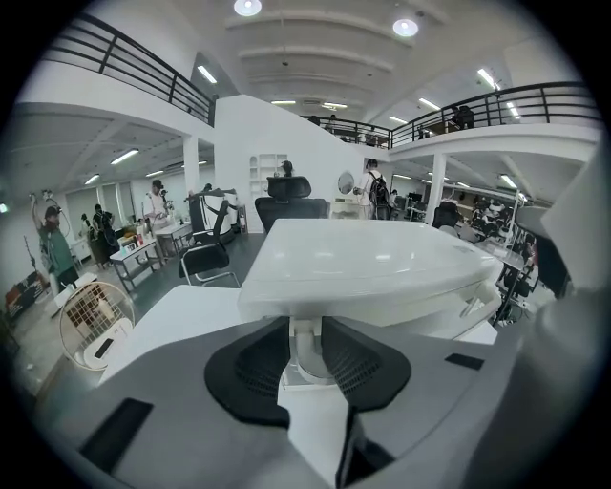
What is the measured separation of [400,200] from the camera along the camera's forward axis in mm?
6007

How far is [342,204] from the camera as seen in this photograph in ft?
11.850

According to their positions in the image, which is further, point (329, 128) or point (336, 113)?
point (336, 113)

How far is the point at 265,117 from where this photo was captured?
2879 mm

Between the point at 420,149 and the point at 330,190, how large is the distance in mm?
3107

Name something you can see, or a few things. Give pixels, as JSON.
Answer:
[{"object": "door handle", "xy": [305, 362]}]

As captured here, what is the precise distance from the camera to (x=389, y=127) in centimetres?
654.7

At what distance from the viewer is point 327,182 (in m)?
3.739

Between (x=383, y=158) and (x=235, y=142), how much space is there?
5.171 m

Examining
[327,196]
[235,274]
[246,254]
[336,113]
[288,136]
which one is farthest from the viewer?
[336,113]

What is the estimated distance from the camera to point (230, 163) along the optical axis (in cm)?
326.7

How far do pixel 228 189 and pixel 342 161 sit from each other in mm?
3193

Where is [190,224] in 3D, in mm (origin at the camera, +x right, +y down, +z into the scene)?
(-2514, -412, 2654)

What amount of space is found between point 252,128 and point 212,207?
233.1 centimetres

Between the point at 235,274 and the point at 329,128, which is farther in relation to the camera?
the point at 329,128

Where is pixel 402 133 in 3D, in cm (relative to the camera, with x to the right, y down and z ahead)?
(394.0, -447.7, 428.2)

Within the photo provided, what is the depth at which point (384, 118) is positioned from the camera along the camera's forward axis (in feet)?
19.442

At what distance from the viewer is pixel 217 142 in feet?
10.020
